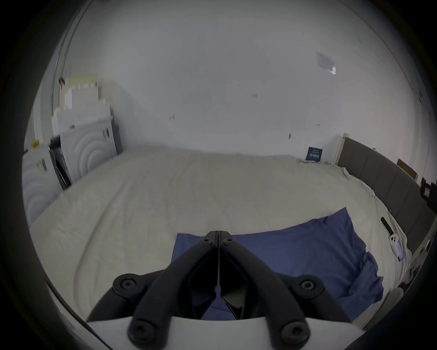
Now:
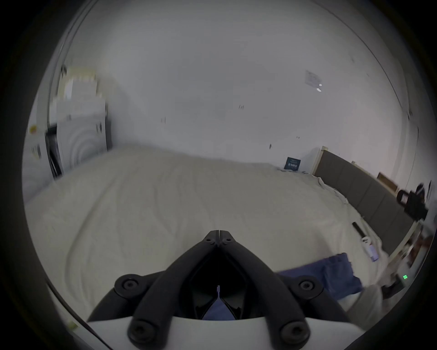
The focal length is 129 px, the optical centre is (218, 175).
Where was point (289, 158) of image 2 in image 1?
[310, 148]
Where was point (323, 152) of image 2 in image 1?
[345, 139]
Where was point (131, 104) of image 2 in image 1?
[137, 106]
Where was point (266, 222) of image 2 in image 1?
[294, 226]
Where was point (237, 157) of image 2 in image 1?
[255, 151]
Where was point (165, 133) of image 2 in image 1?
[175, 131]
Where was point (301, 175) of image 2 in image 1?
[324, 166]
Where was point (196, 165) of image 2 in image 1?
[211, 163]
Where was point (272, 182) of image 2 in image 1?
[296, 176]
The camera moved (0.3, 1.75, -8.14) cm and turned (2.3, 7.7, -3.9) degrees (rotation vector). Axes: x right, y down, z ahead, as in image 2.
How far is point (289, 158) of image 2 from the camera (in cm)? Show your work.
In image 1: (310, 148)
Lens distortion: too large to triangulate
Estimated depth ≈ 117.5 cm
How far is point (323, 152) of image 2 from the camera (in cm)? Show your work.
In image 1: (345, 139)
Lens distortion: too large to triangulate
Estimated depth ≈ 102.6 cm
